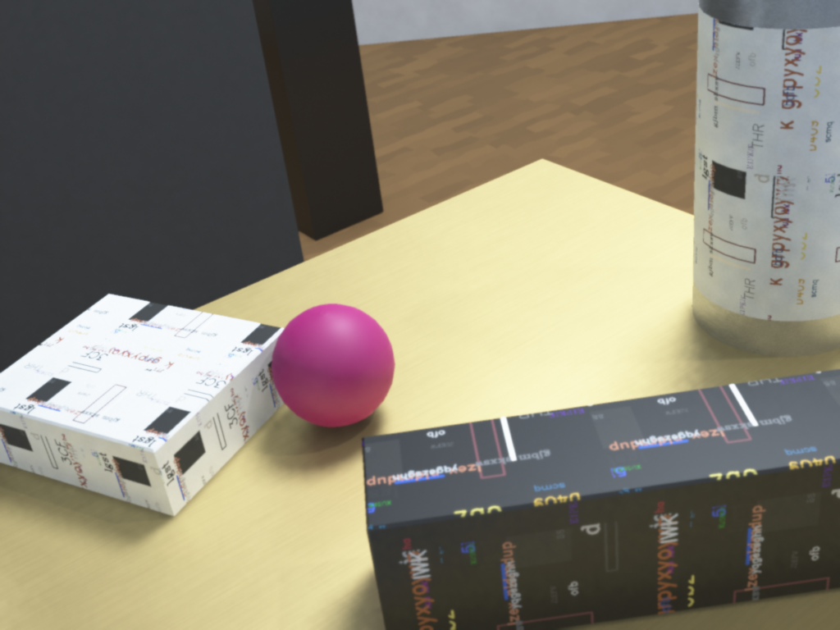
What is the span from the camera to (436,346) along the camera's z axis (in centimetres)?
40.6

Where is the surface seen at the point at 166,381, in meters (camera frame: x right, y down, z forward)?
(-0.086, 0.022, 0.356)

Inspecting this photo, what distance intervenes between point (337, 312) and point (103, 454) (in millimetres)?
89

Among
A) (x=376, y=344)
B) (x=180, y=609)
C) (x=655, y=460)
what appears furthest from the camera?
(x=376, y=344)

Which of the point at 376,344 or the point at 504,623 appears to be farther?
the point at 376,344

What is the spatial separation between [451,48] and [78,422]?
2.67 m

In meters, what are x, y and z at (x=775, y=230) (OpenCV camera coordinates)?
(0.119, -0.028, 0.349)

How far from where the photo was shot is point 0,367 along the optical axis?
2.482 ft

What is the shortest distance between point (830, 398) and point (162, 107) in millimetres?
590

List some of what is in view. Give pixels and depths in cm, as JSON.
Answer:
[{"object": "ball", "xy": [333, 365], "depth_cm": 34.3}]

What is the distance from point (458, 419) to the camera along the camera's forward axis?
365mm

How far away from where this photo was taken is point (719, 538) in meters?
0.27

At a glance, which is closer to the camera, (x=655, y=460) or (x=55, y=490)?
(x=655, y=460)

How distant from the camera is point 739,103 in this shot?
33.5 cm

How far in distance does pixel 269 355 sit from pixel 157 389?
1.62 inches

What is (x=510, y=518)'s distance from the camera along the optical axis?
25.9 cm

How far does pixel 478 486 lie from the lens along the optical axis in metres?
0.27

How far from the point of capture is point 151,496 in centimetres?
33.8
